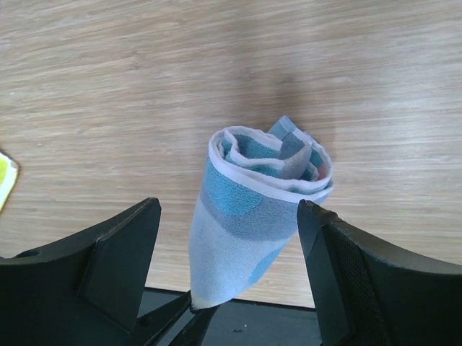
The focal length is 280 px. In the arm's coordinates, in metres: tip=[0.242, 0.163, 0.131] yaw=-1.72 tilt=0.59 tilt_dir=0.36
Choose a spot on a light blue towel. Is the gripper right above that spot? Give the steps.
Light blue towel: at (258, 173)
Where the gripper would land: (235, 194)
Gap right in the picture ≈ 0.012 m
Gap up in the picture ≈ 0.012 m
Picture right, in the arm's axes = (cos(yaw), sin(yaw)) = (cos(-1.72), sin(-1.72)) = (-0.149, -0.989)
Picture up, in the arm's axes = (-sin(yaw), cos(yaw)) = (0.989, -0.149)
Move = gap right * picture right + gap up * picture up = 0.012 * (-0.149, -0.989) + 0.012 * (0.989, -0.149) = (0.010, -0.014) m
Target = tip + move = (0.242, 0.163) + (0.010, -0.014) = (0.252, 0.149) m
Length of the move = sqrt(0.010^2 + (-0.014)^2) = 0.017 m
Lined up (within 0.02 m)? 0.017 < 0.02, so yes
